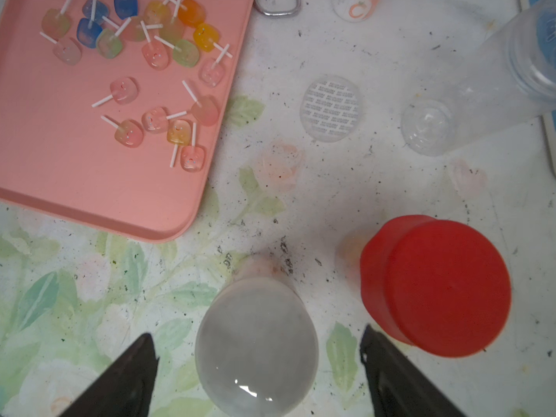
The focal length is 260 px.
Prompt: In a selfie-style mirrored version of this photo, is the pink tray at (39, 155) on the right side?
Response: yes

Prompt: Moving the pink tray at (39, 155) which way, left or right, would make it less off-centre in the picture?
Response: right

